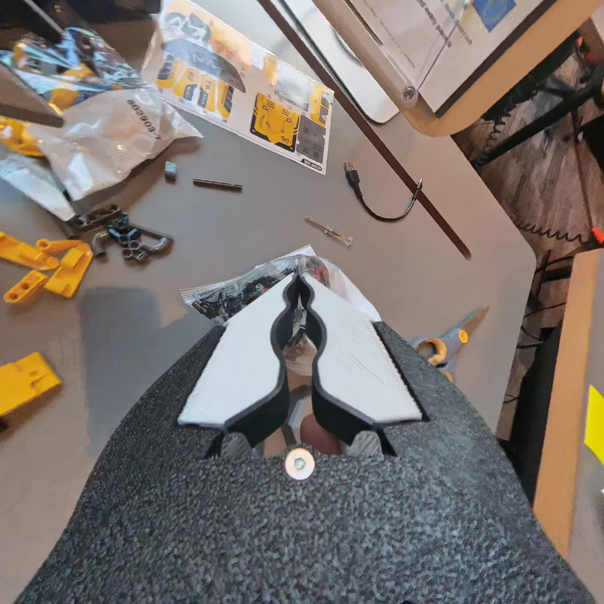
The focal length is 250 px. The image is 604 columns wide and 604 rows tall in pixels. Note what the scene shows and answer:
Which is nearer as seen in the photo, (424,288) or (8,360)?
(8,360)

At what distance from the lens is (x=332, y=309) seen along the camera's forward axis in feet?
0.344

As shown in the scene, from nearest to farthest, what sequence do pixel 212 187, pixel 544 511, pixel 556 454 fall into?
pixel 212 187, pixel 544 511, pixel 556 454

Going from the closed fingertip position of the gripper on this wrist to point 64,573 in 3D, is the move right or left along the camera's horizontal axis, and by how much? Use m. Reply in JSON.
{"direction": "left", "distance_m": 0.038}

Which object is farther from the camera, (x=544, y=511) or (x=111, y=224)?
(x=544, y=511)

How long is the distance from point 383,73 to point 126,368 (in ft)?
1.195

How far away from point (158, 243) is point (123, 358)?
91 mm

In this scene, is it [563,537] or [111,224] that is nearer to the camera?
[111,224]

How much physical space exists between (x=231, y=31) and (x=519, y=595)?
1.389ft

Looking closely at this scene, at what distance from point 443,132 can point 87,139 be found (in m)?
0.347

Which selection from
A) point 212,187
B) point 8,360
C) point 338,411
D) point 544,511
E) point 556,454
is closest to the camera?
point 338,411

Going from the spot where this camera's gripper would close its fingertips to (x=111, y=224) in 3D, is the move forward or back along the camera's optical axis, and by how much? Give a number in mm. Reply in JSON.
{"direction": "forward", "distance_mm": 36}

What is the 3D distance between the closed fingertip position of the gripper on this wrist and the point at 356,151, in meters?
0.260

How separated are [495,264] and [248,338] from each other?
0.487 m

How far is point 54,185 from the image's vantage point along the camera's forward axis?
170 millimetres

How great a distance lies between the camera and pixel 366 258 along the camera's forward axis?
0.302 m

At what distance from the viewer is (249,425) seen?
6.6 centimetres

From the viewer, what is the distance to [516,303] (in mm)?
433

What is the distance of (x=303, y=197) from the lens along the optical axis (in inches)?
10.94

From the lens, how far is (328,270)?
17.0cm

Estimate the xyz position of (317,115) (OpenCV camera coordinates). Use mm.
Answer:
(19, -226, 308)

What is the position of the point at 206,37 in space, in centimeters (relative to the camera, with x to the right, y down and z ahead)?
(-9.7, -27.0, 25.9)

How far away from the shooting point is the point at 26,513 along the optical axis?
0.149m

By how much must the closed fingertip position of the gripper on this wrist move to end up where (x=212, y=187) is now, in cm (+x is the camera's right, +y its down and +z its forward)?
(-8.3, -9.1, 8.1)

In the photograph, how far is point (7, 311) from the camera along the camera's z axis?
0.527 ft

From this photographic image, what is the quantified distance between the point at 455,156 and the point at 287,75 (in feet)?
1.010

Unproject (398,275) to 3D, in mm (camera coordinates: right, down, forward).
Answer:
(122, -33, 321)
